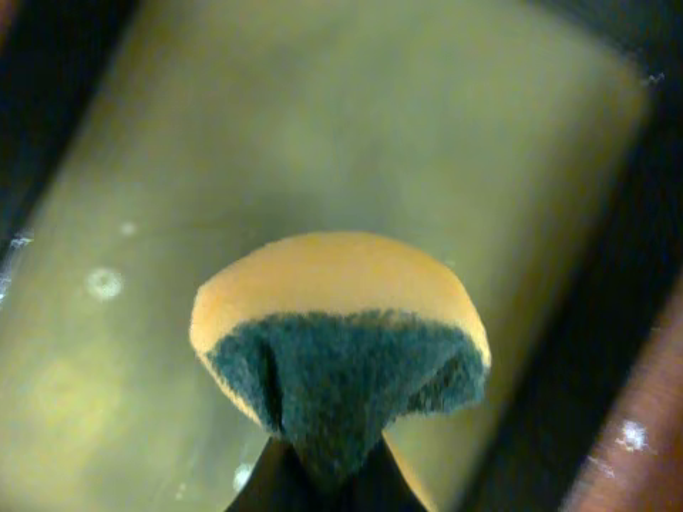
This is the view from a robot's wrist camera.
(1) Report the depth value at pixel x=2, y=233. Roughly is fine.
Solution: 136 millimetres
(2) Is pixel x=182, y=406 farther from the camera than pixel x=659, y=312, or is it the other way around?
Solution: pixel x=182, y=406
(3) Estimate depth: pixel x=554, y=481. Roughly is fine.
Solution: 140 millimetres
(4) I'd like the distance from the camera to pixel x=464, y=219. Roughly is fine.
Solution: 166 millimetres
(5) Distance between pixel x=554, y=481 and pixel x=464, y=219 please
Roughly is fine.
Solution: 88 millimetres
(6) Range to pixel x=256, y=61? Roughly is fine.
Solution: 153 millimetres
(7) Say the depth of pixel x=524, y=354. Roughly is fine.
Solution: 171 millimetres
